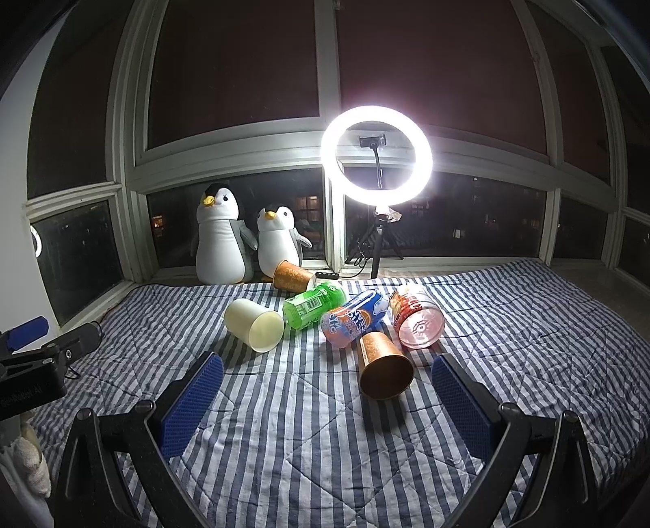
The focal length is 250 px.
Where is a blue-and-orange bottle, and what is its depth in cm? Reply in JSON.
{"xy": [353, 319], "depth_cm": 41.2}
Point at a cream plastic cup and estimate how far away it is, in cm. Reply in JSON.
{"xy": [254, 323], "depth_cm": 38.8}
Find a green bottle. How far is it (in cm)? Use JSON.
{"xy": [315, 305], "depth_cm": 47.5}
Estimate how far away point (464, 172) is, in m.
0.67
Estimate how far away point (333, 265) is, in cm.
77.8
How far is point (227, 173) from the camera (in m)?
0.67
